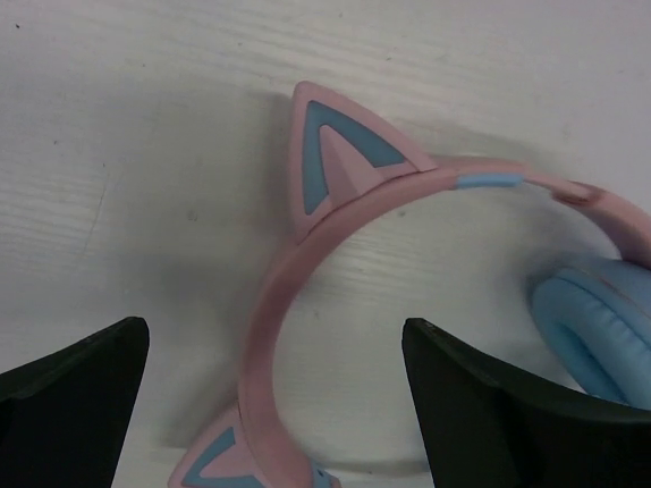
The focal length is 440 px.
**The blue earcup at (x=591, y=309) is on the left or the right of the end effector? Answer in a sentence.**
To line up with the blue earcup at (x=591, y=309), the gripper must shift right.

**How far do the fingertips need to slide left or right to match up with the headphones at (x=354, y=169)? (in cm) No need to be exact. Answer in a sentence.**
For the fingers to line up with the headphones at (x=354, y=169), the hand should shift 3 centimeters to the right.

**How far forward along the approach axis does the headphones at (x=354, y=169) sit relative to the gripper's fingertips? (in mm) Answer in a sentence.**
The approach-axis offset between the TCP and the headphones at (x=354, y=169) is 39 millimeters.

